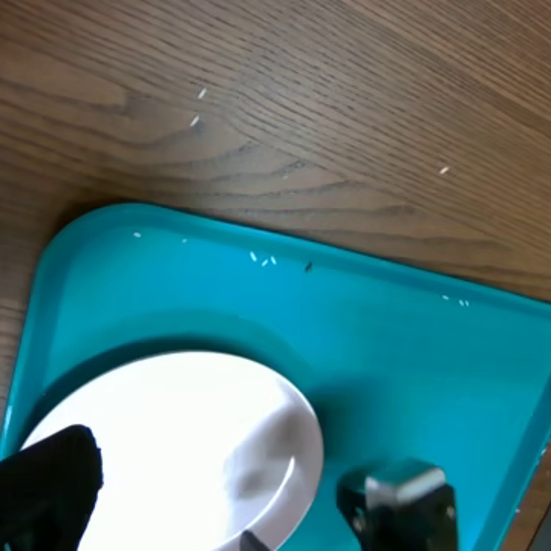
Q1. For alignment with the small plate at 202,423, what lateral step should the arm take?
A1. 3.3 inches to the left

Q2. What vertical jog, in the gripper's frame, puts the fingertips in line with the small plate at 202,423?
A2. 5.7 inches down

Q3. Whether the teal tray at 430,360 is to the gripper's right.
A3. yes

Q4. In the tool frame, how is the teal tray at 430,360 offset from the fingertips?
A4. 2.7 inches to the right, 5.9 inches down and 9.4 inches forward

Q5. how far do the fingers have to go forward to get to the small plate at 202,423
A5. 6.5 inches

